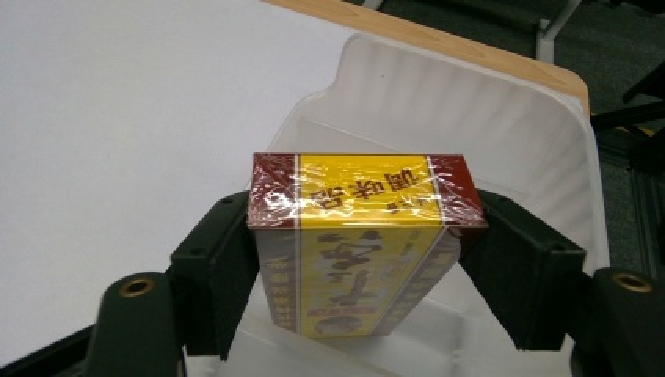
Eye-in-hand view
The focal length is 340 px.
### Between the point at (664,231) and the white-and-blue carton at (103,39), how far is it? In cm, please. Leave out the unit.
White-and-blue carton not visible.

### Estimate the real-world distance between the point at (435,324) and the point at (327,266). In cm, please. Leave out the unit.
14

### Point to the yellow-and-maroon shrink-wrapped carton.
(361,236)

